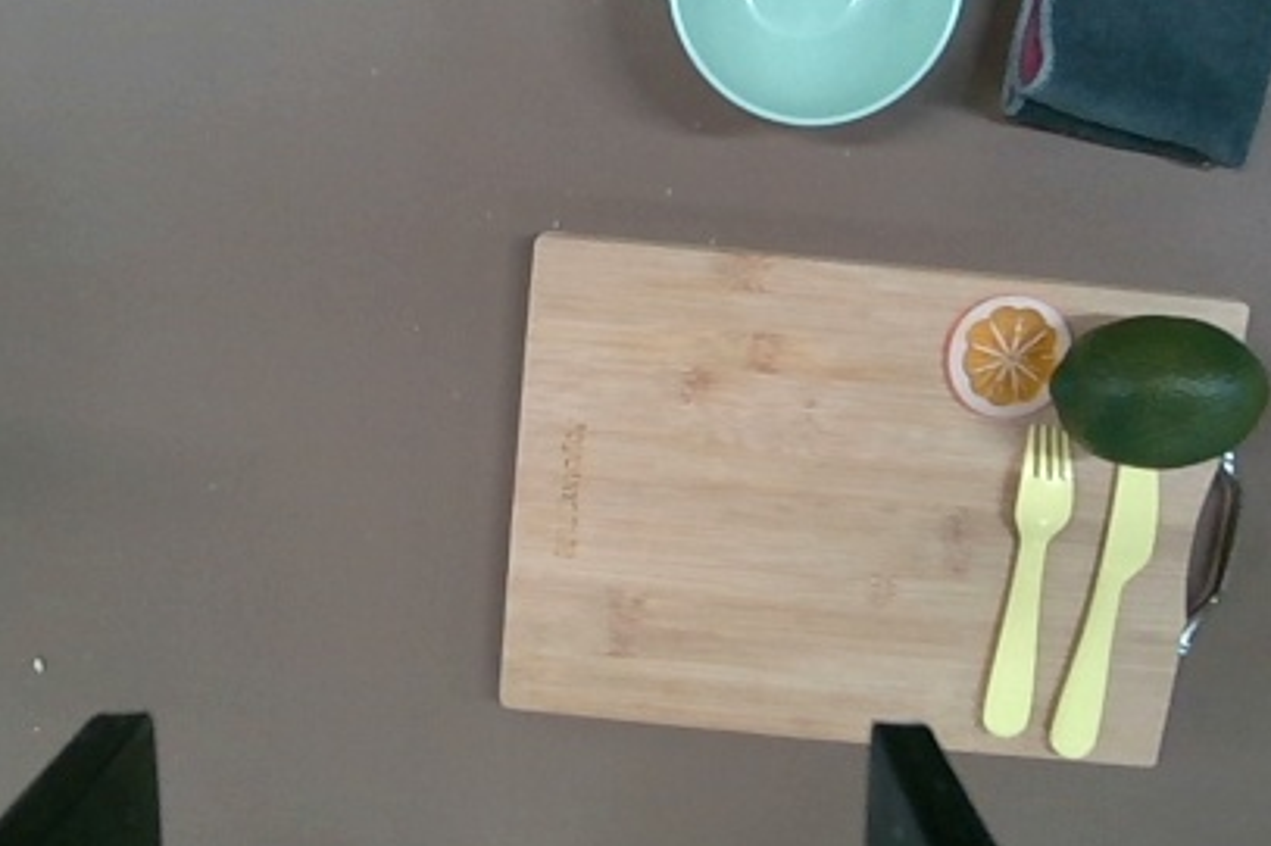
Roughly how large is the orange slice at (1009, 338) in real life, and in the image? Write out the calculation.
Physical size ≈ 5.7 cm
Edges: (982, 414), (1025, 296)
Size in the image = √((1025 − 982)² + (414 − 296)²) = 126 px
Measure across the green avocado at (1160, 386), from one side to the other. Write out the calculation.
Physical size ≈ 6.3 cm
Edges: (1160, 316), (1160, 466)
Size in the image = 466 − 316 = 150 px
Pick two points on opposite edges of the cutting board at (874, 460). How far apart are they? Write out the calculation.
Physical size ≈ 23.5 cm
Edges: (849, 738), (892, 265)
Size in the image = √((892 − 849)² + (738 − 265)²) = 475 px
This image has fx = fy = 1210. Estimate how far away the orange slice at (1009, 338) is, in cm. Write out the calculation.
Depth = focal length × physical size ÷ size in the image = 1210 × 5.7 ÷ 126 = 54.7 cm
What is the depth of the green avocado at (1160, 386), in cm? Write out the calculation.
Depth = focal length × physical size ÷ size in the image = 1210 × 6.3 ÷ 150 = 50.8 cm
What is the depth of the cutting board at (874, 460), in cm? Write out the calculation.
Depth = focal length × physical size ÷ size in the image = 1210 × 23.5 ÷ 475 = 59.9 cm
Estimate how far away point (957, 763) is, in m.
0.609
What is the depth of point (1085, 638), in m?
0.576
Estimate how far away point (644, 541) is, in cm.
57.7
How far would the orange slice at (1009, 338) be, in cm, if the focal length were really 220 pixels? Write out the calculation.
Depth = focal length × physical size ÷ size in the image = 220 × 5.7 ÷ 126 = 10.0 cm
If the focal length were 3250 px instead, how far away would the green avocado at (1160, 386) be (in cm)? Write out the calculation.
Depth = focal length × physical size ÷ size in the image = 3250 × 6.3 ÷ 150 = 136.5 cm
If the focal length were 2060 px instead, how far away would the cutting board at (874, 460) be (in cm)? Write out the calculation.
Depth = focal length × physical size ÷ size in the image = 2060 × 23.5 ÷ 475 = 101.9 cm
